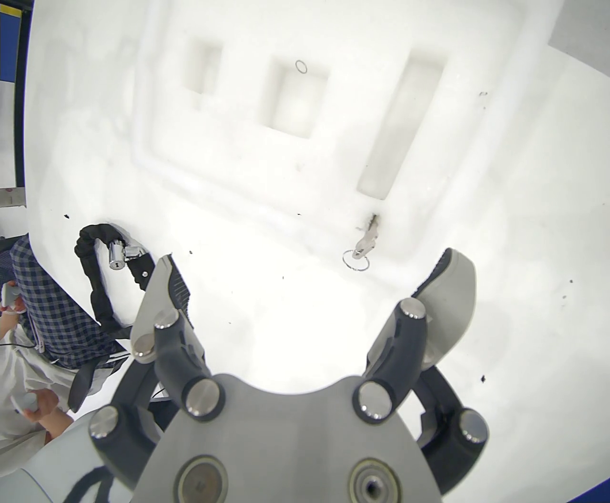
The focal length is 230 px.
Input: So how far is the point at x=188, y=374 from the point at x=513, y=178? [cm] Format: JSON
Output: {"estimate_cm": 23.0}
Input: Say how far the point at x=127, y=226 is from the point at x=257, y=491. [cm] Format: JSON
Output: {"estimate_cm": 38.8}
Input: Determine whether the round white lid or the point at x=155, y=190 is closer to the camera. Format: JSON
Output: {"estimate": null}
